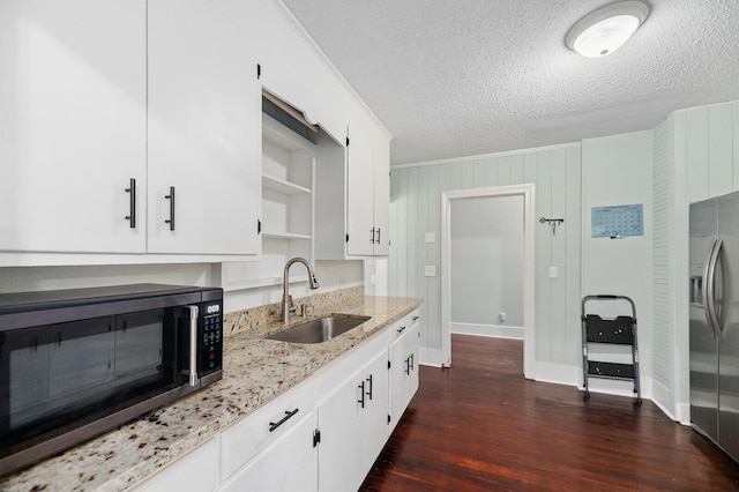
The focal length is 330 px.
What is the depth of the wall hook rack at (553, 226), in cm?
342.0
